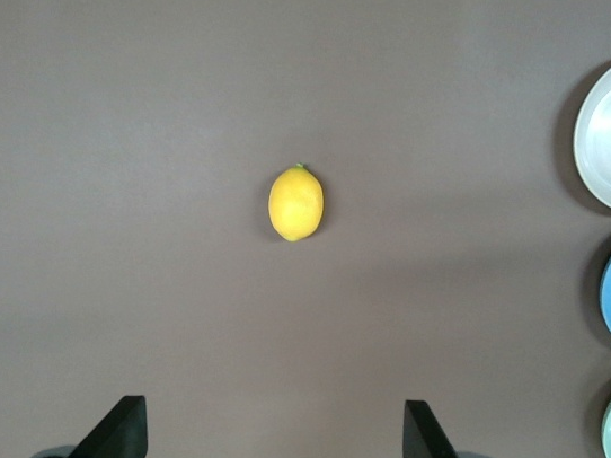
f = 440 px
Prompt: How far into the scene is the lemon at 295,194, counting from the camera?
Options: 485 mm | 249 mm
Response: 485 mm

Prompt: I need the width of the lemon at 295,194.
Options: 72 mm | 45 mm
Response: 72 mm

